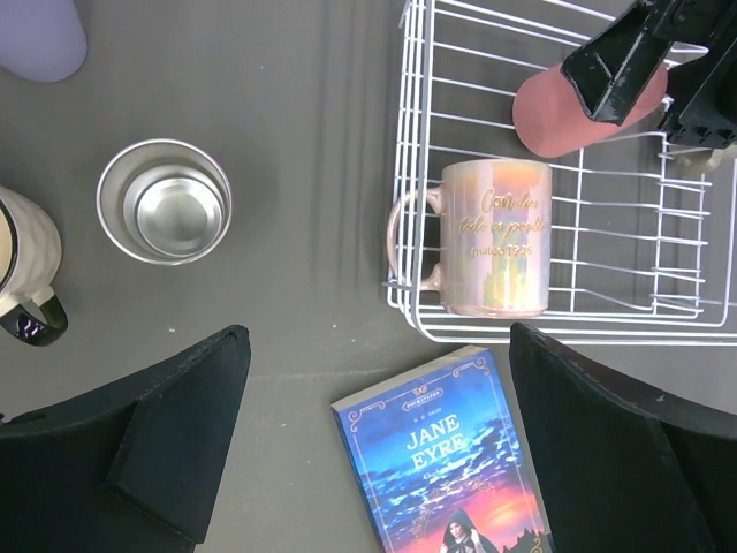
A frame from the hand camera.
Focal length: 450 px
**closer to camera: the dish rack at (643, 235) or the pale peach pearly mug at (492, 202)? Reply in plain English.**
The pale peach pearly mug is in front.

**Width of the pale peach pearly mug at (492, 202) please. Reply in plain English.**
It measures about 3.2 inches.

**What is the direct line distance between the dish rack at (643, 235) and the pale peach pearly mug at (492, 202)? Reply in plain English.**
10.8 inches or so.

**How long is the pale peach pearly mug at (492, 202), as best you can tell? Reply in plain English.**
close to 4.5 inches

